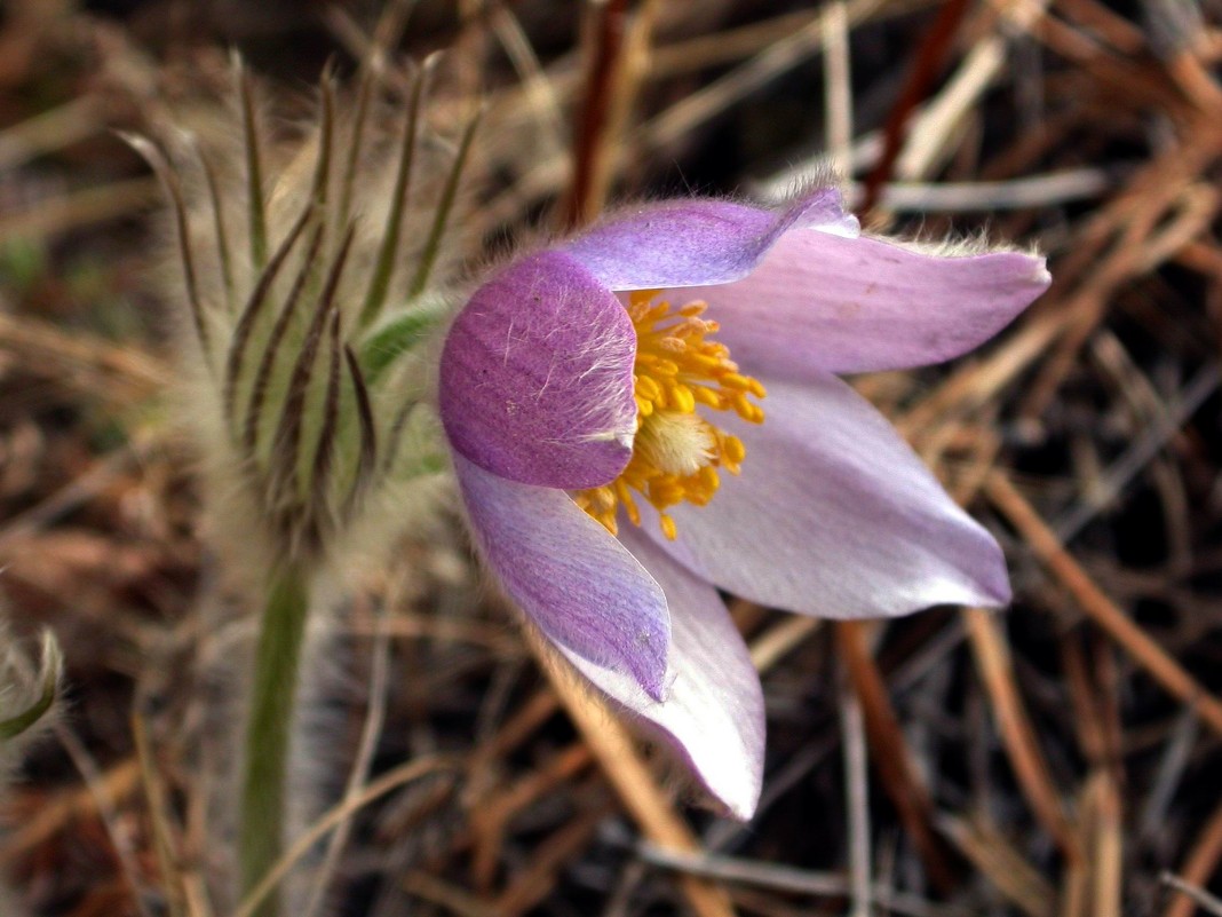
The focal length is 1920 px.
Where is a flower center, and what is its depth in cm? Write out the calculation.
Position in the image: (675, 414)
Endpoints: (663, 529), (699, 302)
Span in pixels = sqrt((699 - 663)^2 + (529 - 302)^2) = 230 px
True span ≈ 1.7 cm
Distance = focal length * true span / span in pixels = 1920 * 1.7 / 230 = 14.2 cm
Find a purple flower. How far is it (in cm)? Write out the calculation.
Position in the image: (714, 444)
Endpoints: (542, 630), (904, 248)
Span in pixels = sqrt((904 - 542)^2 + (630 - 248)^2) = 526 px
True span ≈ 3.8 cm
Distance = focal length * true span / span in pixels = 1920 * 3.8 / 526 = 13.9 cm
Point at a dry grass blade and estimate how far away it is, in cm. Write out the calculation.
Position in the image: (895, 753)
Endpoints: (843, 622), (946, 891)
Span in pixels = sqrt((946 - 843)^2 + (891 - 622)^2) = 288 px
True span ≈ 2.7 cm
Distance = focal length * true span / span in pixels = 1920 * 2.7 / 288 = 18.0 cm
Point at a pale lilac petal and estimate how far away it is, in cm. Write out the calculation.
Position in the image: (838, 516)
Endpoints: (647, 520), (1002, 568)
Span in pixels = sqrt((1002 - 647)^2 + (568 - 520)^2) = 358 px
True span ≈ 2.7 cm
Distance = focal length * true span / span in pixels = 1920 * 2.7 / 358 = 14.5 cm
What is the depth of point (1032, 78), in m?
0.224
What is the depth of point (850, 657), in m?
0.179
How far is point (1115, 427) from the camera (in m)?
0.201
